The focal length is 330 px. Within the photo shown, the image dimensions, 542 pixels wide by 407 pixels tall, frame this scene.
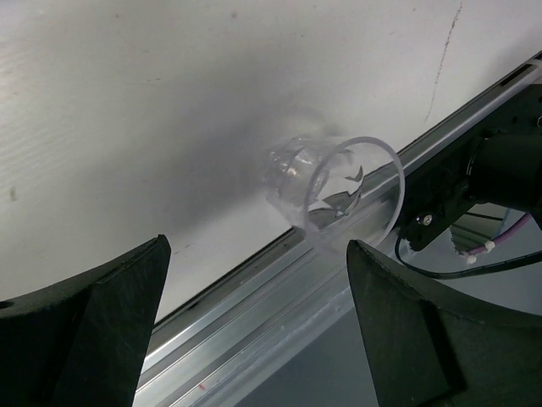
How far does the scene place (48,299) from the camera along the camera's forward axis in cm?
8.0

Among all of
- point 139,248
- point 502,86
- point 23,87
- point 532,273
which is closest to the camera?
point 139,248

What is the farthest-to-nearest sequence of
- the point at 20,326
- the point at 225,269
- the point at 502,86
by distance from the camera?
1. the point at 502,86
2. the point at 225,269
3. the point at 20,326

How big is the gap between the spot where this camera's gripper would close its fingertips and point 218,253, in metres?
0.077

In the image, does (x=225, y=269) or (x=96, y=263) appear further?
(x=225, y=269)

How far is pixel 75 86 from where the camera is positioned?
15.9cm

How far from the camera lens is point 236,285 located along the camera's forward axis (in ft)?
0.760

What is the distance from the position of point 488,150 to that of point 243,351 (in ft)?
0.855

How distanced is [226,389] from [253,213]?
140 millimetres

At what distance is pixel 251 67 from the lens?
195 millimetres

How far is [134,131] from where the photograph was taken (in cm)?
17.6

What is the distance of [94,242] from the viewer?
183 millimetres

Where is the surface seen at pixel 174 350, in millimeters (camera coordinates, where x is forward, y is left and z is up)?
(223, 65, -98)

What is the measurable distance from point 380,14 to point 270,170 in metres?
0.131

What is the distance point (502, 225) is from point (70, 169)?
402 mm

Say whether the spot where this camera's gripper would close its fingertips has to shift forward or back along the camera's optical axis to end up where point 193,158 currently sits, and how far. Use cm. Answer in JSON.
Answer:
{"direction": "forward", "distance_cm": 4.5}

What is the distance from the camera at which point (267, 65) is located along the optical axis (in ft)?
0.652

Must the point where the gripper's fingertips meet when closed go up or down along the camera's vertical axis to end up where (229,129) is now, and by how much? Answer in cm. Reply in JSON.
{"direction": "up", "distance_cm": 6.3}

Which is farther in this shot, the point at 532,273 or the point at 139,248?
the point at 532,273

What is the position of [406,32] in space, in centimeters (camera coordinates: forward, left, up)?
(23.8, -10.0, 12.5)

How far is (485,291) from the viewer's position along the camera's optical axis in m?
0.389

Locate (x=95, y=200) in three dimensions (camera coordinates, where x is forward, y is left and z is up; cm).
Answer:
(17.7, 9.4, 0.3)

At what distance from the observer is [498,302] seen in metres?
0.410

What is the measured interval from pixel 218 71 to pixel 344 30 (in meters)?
0.091

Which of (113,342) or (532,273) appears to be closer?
(113,342)

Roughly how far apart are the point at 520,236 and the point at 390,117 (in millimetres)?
267

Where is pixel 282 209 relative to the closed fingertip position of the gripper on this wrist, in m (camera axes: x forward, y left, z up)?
(0.068, -0.014, 0.015)
